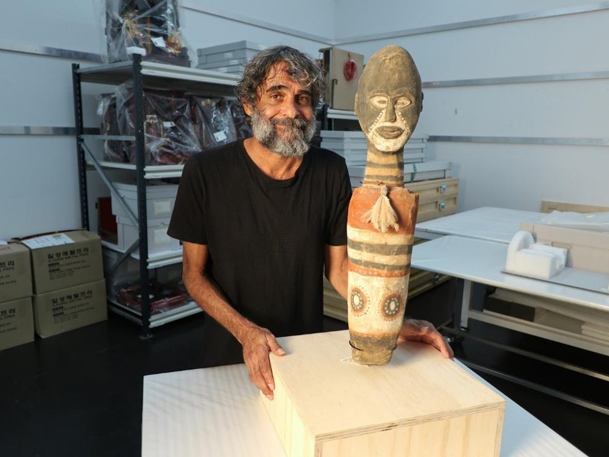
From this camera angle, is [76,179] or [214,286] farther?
[76,179]

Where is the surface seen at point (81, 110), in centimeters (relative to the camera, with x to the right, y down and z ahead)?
(-134, -70, 289)

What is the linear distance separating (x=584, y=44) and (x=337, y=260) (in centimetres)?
294

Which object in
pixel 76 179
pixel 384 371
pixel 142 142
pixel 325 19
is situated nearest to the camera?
pixel 384 371

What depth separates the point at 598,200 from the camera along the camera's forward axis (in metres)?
3.40

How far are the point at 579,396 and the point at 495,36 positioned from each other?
2.64 metres

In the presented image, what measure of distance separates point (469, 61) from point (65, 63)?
2.92 m

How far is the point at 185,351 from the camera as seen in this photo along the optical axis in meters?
2.64

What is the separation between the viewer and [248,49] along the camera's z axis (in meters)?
2.95

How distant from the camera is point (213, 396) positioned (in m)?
1.14

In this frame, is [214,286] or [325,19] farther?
[325,19]

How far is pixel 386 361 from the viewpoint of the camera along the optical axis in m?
0.99

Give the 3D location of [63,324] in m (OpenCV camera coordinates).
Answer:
(-1.38, 0.55, 2.76)

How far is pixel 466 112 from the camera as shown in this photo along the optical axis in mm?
3924

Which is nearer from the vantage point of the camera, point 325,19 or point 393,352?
point 393,352

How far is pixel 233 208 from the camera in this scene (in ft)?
4.40

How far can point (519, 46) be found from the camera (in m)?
3.61

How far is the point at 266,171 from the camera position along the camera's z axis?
1364 millimetres

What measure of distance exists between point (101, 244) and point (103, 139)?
64 centimetres

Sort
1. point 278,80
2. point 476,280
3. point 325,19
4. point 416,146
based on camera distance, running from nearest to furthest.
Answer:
point 278,80
point 476,280
point 416,146
point 325,19

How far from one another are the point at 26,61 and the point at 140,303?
151 cm

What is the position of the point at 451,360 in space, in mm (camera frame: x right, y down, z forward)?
(321, 289, 1069)

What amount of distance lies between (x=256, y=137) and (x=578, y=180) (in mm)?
2976
